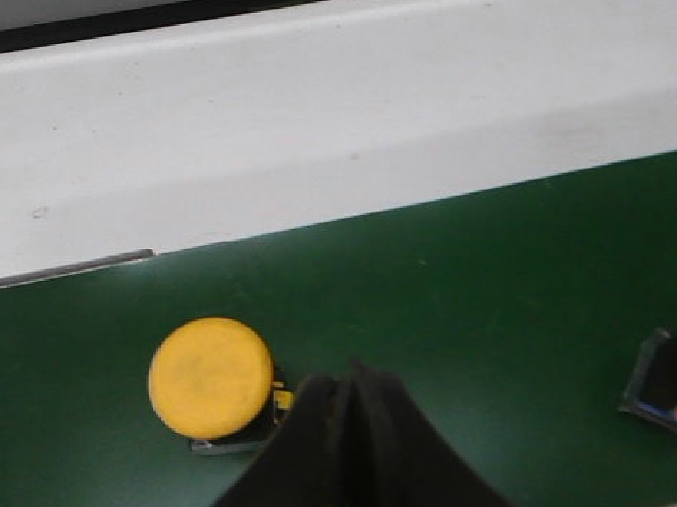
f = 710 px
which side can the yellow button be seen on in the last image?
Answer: Left
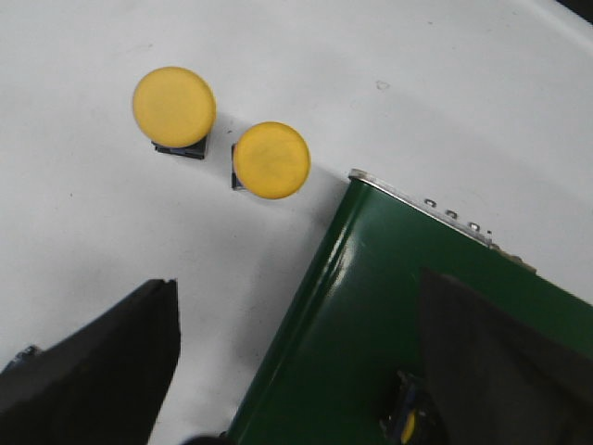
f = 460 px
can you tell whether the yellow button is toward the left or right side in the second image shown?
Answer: Left
